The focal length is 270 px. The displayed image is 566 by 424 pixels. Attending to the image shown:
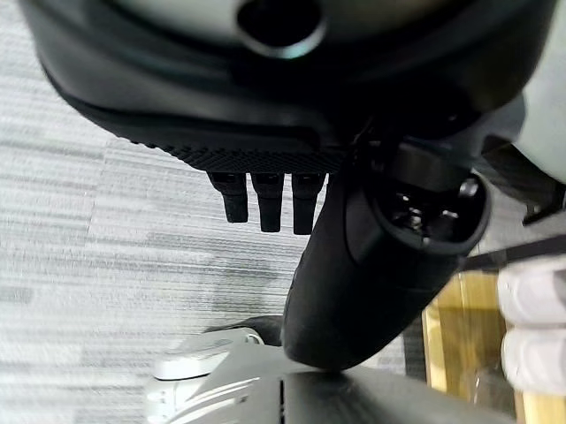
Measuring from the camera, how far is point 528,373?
1.041 ft

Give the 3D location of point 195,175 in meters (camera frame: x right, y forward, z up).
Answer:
(-0.210, 0.563, 0.098)

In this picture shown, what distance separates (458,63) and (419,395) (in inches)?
2.83

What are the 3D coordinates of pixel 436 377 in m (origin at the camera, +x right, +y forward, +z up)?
(0.256, 0.491, -0.284)

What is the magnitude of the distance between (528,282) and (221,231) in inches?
19.30

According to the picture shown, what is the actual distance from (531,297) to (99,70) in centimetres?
42.6

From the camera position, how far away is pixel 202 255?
0.535 m

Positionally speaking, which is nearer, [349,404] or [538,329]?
[349,404]

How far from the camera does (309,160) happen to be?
0.230 ft

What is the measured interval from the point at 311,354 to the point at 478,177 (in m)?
0.063

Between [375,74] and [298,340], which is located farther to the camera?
[298,340]

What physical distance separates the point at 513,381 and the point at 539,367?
1.84 inches

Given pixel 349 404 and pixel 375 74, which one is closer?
pixel 375 74

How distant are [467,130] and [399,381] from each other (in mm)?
67

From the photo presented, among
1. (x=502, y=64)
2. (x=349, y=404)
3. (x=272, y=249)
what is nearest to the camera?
(x=502, y=64)

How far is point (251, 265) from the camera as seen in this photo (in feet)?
1.804

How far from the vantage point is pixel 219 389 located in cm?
19.6

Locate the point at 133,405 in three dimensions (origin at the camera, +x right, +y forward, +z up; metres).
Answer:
(-0.281, 0.462, -0.316)

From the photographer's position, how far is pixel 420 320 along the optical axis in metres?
0.576

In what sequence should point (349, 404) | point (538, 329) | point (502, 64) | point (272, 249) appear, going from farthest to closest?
point (272, 249)
point (538, 329)
point (349, 404)
point (502, 64)

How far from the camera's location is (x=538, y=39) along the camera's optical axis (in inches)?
1.61

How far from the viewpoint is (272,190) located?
144 mm

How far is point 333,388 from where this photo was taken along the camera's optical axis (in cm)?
7.4
